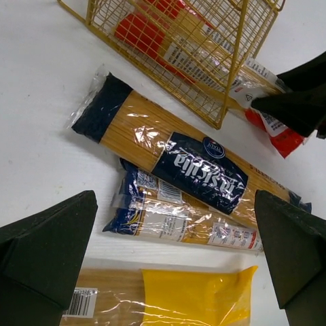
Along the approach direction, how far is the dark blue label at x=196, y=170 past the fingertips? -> 97mm.
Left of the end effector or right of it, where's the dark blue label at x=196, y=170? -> Right.
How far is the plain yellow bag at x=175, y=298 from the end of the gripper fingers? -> 170mm.
